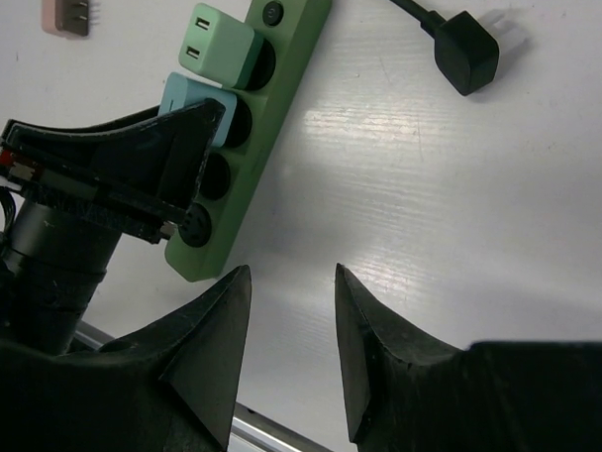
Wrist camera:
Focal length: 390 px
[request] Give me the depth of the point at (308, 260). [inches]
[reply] 11.9
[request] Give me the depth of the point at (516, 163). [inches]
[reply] 8.8
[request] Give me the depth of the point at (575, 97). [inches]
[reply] 8.1
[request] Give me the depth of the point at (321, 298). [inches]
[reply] 11.8
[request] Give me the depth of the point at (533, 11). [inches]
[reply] 8.4
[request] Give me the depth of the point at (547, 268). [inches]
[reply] 8.7
